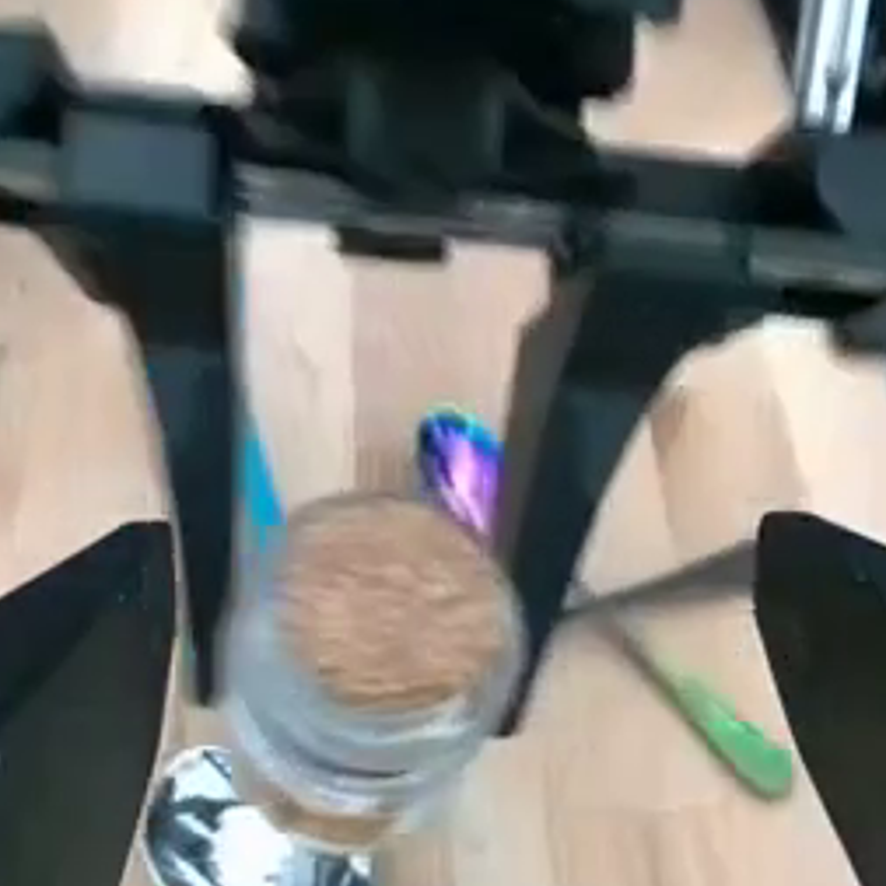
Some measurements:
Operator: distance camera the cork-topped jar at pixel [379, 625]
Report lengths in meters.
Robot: 0.147
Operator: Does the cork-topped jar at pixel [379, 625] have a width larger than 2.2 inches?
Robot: No
